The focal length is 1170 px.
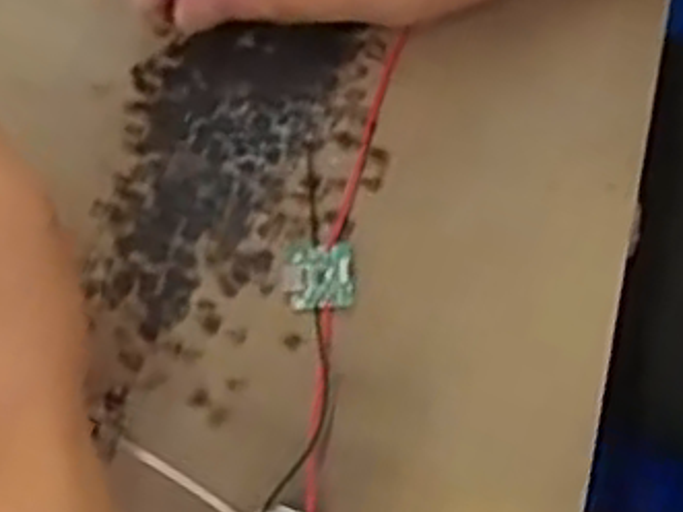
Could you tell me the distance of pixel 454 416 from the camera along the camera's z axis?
0.327 m

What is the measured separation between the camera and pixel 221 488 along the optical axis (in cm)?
32.0

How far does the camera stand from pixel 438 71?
348mm

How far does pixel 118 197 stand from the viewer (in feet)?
1.119

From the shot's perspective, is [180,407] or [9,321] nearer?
[9,321]

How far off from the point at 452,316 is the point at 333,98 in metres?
0.075

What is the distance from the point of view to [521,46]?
348mm

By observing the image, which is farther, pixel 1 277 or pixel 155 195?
pixel 155 195

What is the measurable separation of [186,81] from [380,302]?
0.293ft

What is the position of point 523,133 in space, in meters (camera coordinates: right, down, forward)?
(0.053, -0.036, 0.344)

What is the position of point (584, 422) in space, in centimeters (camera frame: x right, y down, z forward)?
(6.6, 4.5, 32.6)

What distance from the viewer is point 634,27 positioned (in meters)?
0.346

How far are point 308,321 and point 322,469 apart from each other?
0.135 feet

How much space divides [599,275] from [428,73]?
0.077 meters

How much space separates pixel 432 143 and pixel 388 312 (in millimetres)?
52

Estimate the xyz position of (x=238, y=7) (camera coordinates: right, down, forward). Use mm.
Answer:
(-30, -73, 338)

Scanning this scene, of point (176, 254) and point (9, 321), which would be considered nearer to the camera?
point (9, 321)

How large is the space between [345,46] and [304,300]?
8.0 centimetres

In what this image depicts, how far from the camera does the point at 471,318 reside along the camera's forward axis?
13.10 inches

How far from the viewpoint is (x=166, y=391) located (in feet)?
1.075

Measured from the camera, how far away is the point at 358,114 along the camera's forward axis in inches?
13.69
